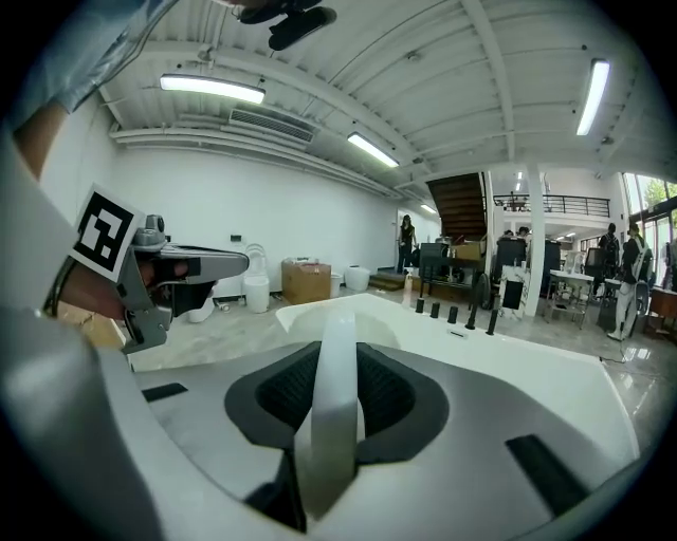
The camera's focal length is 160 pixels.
How far is the handle at pixel x=420, y=306 away from pixel x=278, y=173 in m? The real-world distance between the handle at pixel x=420, y=306 and pixel x=278, y=173 is approximately 3.17 m.
Pixel x=285, y=280 is how far from pixel x=223, y=349 in m? As the crow flies, pixel x=223, y=349 to pixel x=285, y=280 is 1.71 m.
Pixel x=436, y=160 is it farther from camera than the handle at pixel x=420, y=306? Return a boolean. True
Work out how far pixel x=235, y=304 is from the camera's viewpoint. In m, please. Pixel x=235, y=304 lies at roughly 2.31 m from the camera.
Please compare pixel x=285, y=280 and pixel x=223, y=349 and say which is nearer to the camera. Between pixel x=285, y=280 and pixel x=223, y=349, the one closer to the camera is pixel x=223, y=349.
Between pixel x=276, y=210 and pixel x=232, y=332, which is further from where the shot was taken? Comparing pixel x=276, y=210 and pixel x=232, y=332, the more distant object is pixel x=276, y=210.
Depth of pixel x=278, y=173 from the viewer in m? The range from the camera to pixel x=278, y=173 is 2.70 m.
How far does pixel x=276, y=210 sit from pixel x=436, y=160 in m? In the real scene, pixel x=436, y=160 and pixel x=276, y=210 are separated by 3.44 m, point to point.
